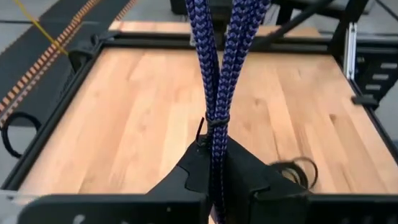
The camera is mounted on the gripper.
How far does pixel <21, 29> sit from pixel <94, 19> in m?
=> 0.76 m
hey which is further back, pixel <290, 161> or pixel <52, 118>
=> pixel <52, 118>
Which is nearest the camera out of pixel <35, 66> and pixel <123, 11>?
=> pixel <35, 66>
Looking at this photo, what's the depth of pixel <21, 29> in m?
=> 2.43 m
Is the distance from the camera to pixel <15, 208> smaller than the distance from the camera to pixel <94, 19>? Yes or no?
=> yes
